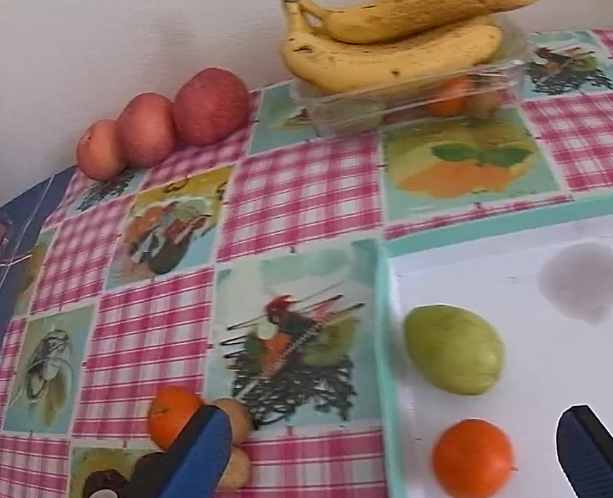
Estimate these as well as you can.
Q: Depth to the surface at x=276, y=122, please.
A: 41 cm.
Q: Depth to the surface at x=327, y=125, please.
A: 32 cm.
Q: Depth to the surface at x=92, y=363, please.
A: 30 cm.
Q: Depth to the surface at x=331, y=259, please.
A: 27 cm.
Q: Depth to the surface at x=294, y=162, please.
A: 35 cm.
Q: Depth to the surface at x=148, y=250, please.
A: 35 cm.
